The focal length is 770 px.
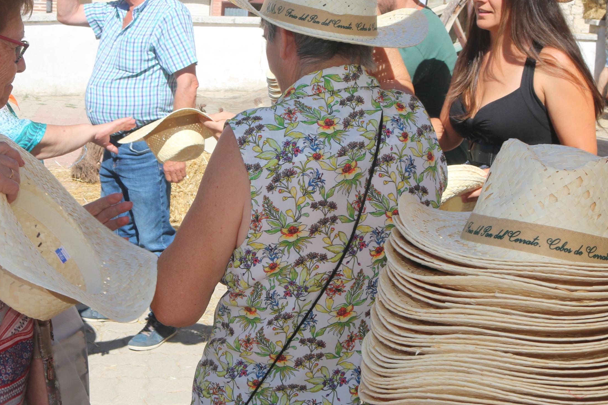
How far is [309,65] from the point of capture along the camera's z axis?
195 cm

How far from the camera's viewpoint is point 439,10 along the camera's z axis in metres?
9.59

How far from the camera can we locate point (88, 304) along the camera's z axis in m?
1.58

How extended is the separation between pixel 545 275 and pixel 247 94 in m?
14.0

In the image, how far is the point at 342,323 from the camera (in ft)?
6.25

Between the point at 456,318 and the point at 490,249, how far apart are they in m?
0.13

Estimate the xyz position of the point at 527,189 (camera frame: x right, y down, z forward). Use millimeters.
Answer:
(377, -23, 1336)

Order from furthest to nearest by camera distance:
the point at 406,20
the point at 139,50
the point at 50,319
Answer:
the point at 139,50, the point at 406,20, the point at 50,319

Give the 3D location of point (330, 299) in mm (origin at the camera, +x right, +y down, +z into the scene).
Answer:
(63, 230, 1879)

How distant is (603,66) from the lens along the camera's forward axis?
16.2 metres

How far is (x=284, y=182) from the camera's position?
174 centimetres

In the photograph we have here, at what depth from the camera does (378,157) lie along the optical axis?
6.07ft

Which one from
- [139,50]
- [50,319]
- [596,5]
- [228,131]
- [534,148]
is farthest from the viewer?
[596,5]

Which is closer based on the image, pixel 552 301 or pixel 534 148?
pixel 552 301

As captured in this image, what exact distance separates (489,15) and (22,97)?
11.8m

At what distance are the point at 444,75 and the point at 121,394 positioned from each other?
7.96 feet

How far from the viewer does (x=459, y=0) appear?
4.63 m

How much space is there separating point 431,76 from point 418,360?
9.44 ft

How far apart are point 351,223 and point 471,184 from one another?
111cm

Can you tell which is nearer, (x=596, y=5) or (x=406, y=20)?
(x=406, y=20)

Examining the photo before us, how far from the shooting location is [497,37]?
334 centimetres

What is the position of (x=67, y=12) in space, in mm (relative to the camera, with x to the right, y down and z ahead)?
(-1664, -1339, 5288)

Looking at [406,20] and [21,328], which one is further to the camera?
[406,20]
